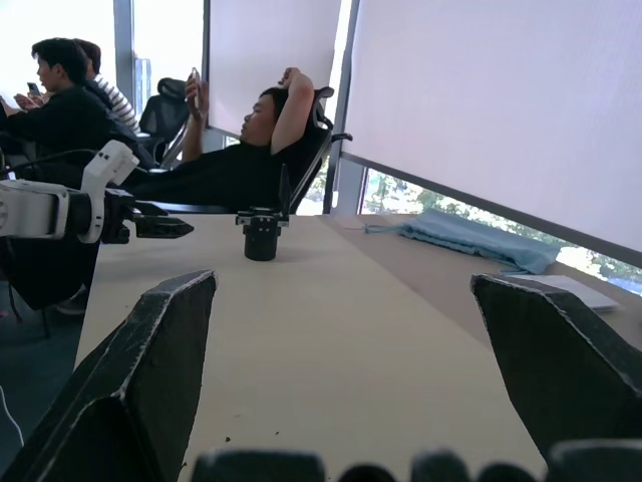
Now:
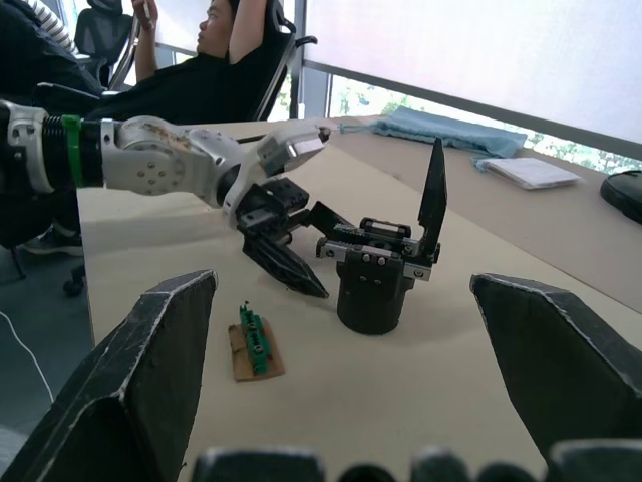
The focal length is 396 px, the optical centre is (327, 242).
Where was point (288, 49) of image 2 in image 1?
[325, 143]
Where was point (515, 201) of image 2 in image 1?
hidden
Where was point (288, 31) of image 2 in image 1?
[326, 127]
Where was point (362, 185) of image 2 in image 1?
[377, 296]
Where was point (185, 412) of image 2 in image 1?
on the gripper
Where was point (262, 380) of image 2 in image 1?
out of view
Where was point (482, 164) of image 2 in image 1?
hidden
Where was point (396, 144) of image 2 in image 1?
[420, 248]
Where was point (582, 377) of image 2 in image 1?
on the gripper
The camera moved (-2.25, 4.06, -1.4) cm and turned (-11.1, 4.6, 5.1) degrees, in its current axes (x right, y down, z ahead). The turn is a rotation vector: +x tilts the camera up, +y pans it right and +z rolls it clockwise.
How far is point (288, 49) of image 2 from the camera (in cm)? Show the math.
Match in image 1: (325, 143)
Lens distortion: small
Without the rotation = (325, 143) rotated by (11.1, -4.6, -5.1) degrees = (279, 58)
Parallax in x = 279 - 288 = -9 px, too small to triangulate
Depth by eye ≈ 119.2 cm
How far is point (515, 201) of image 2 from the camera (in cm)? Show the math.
Match in image 1: hidden, so can't triangulate
Depth by eye ≈ 51.3 cm
